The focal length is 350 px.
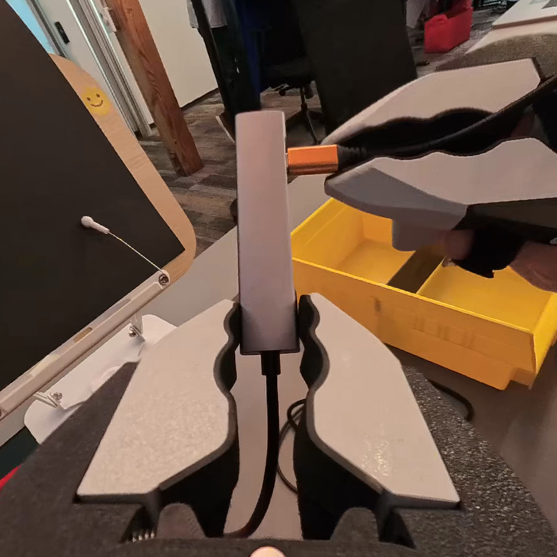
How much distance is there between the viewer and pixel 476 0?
512.8cm

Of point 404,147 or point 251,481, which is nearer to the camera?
point 404,147

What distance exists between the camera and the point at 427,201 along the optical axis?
0.141 meters

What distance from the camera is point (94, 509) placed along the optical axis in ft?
0.179

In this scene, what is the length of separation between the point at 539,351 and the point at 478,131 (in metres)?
0.244

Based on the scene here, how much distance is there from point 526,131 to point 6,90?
39.2cm

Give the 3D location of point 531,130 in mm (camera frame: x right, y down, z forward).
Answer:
(109, -61, 164)

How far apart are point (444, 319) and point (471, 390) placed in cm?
9.0

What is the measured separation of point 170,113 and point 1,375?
298.9 centimetres

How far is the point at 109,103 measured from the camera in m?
0.377

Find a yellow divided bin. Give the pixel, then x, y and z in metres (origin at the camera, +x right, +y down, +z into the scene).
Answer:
[419,314], at (0.136, 0.039, 0.341)

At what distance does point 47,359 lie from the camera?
30.7 centimetres

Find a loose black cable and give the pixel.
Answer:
[466,402]

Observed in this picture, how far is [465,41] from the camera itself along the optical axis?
4.205 metres

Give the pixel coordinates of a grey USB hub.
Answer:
[263, 224]

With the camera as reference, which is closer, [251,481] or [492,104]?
[492,104]

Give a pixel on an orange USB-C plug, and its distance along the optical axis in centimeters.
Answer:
[313,161], 15.4 centimeters

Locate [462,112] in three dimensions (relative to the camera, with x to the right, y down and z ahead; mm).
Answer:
(75, -66, 156)

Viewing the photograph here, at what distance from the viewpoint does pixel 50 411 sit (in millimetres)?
442

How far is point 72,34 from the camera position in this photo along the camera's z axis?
3442mm

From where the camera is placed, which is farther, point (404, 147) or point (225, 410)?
point (404, 147)
